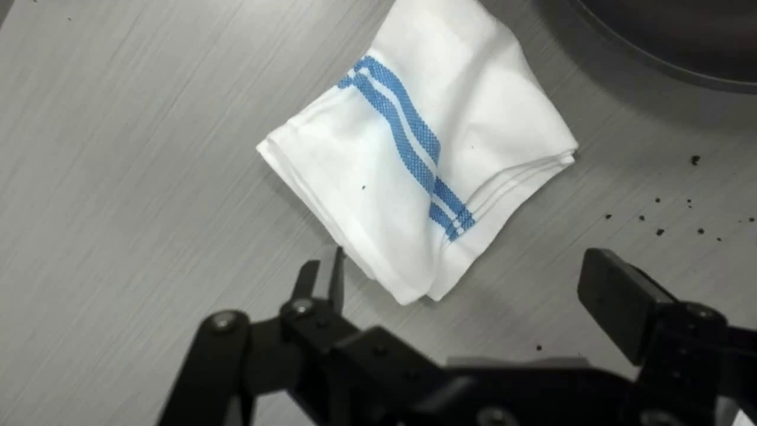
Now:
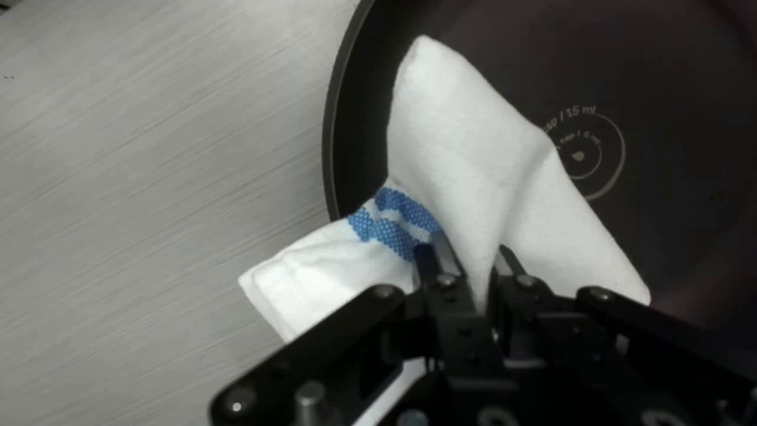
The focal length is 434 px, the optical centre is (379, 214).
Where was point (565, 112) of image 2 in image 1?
out of view
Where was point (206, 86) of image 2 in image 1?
out of view
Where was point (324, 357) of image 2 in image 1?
on the gripper
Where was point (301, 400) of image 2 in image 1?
on the gripper
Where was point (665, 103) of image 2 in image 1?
out of view
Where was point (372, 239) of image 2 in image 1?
moved
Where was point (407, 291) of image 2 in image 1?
moved
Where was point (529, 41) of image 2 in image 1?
out of view
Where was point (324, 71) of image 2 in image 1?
out of view
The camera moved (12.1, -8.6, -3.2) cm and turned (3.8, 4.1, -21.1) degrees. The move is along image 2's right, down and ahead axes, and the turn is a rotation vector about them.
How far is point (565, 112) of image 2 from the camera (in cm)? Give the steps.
Match in image 1: out of view, so can't triangulate
Depth by eye ≈ 27.0 cm
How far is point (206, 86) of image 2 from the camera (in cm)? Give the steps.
Match in image 1: out of view, so can't triangulate
Depth by eye ≈ 28.7 cm
